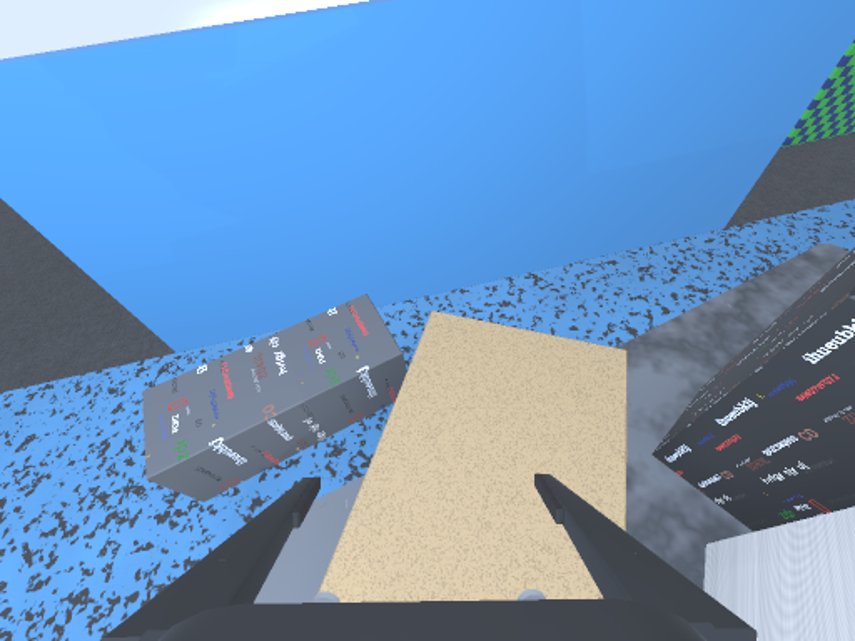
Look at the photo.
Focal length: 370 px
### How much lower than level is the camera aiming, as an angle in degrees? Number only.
52

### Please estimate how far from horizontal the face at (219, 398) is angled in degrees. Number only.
0

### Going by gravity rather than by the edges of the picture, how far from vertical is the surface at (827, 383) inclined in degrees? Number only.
0

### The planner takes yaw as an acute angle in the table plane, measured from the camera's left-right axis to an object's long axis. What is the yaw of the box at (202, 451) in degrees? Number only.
28

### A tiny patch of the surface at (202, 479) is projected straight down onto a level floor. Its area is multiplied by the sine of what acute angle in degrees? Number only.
0

